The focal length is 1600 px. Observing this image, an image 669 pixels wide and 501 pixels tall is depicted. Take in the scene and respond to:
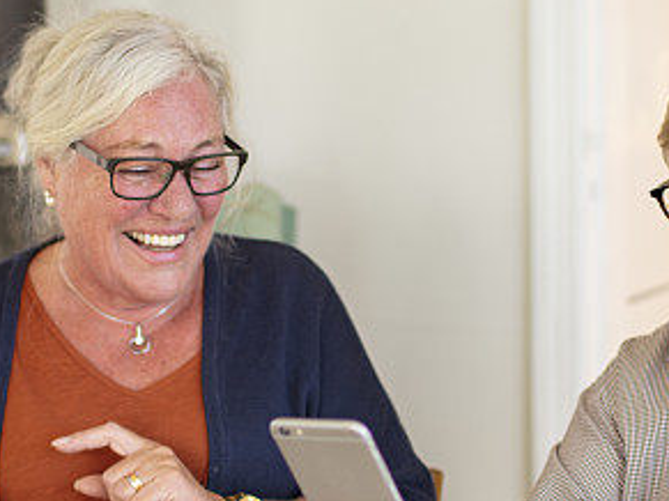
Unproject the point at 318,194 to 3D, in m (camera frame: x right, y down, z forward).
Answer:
(-0.03, -0.10, 2.91)

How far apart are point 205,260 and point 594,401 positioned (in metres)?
0.58

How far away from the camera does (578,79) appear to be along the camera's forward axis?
8.65ft

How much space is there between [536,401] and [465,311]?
202mm

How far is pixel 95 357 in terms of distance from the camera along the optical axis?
6.16ft

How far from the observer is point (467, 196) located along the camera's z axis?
276 cm

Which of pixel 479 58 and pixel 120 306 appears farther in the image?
pixel 479 58

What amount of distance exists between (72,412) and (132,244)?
0.21 meters

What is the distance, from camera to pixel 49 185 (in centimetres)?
193

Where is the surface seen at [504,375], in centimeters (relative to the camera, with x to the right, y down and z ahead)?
(29, 21, 274)

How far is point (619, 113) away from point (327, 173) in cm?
53

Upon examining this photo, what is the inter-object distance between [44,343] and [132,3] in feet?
4.49

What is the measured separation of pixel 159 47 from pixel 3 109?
1.15 m

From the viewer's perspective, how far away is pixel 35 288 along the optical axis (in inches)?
76.3

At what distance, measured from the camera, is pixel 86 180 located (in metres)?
1.84

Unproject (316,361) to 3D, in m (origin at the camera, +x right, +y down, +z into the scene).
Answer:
(-0.02, 0.13, 1.92)

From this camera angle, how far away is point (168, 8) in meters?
3.07

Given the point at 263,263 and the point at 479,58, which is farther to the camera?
the point at 479,58

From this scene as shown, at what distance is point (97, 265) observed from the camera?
6.09ft

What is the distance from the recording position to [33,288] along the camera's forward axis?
194cm
